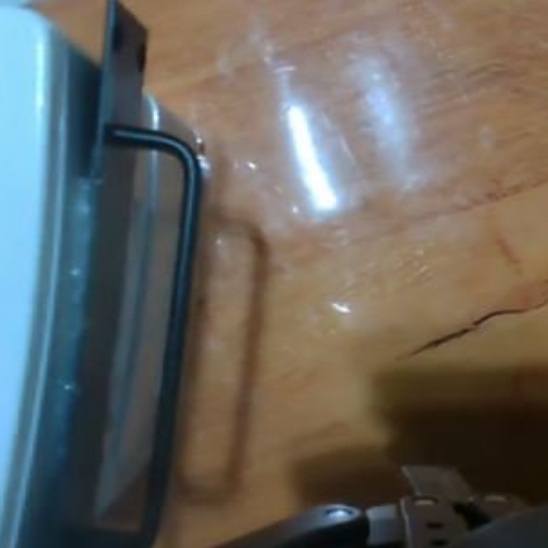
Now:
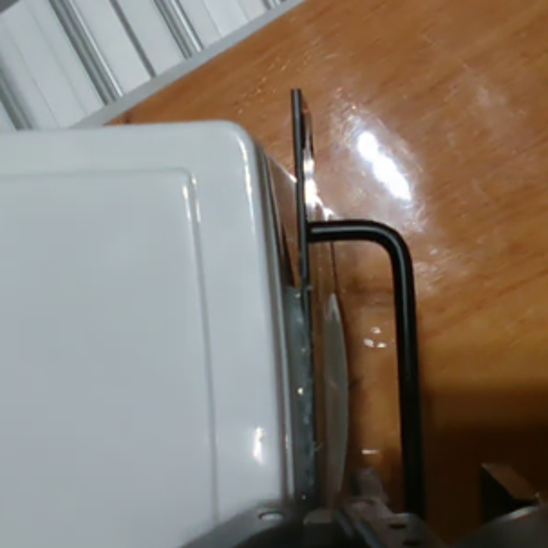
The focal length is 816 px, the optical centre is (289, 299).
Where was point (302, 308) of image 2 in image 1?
[89, 199]
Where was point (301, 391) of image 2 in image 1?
[72, 271]
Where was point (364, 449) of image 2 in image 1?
[197, 367]
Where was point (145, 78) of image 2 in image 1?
out of view
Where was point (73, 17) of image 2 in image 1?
out of view
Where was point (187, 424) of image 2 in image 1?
out of view
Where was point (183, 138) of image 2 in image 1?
out of view
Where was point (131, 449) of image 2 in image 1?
out of view
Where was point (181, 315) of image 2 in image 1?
out of view
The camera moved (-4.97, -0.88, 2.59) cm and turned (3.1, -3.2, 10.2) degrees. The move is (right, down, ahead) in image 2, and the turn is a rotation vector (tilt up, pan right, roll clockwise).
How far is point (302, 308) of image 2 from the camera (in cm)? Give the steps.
In image 1: (89, 199)
Lens distortion: small
Without the rotation = (89, 199) rotated by (-3.1, 3.2, -10.2) degrees = (127, 277)
Shift in x = 127 − 302 = -175 px
Pixels from centre = 127 − 289 = -162 px
Depth = (focal length × move right − pixels from centre × move ahead) ÷ shift = (816 × (-4.97) − (-162) × 2.59) ÷ (-175) = (-4055.52 − (-419.58)) ÷ (-175) = -3635.94 ÷ (-175) = 20.8 cm
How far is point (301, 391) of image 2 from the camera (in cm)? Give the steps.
In image 1: (72, 271)
Lens distortion: small
Without the rotation = (72, 271) rotated by (-3.1, 3.2, -10.2) degrees = (122, 349)
Shift in x = 122 − 301 = -179 px
Pixels from centre = 122 − 289 = -167 px
Depth = (focal length × move right − pixels from centre × move ahead) ÷ shift = (816 × (-4.97) − (-167) × 2.59) ÷ (-179) = (-4055.52 − (-432.53)) ÷ (-179) = -3622.99 ÷ (-179) = 20.2 cm
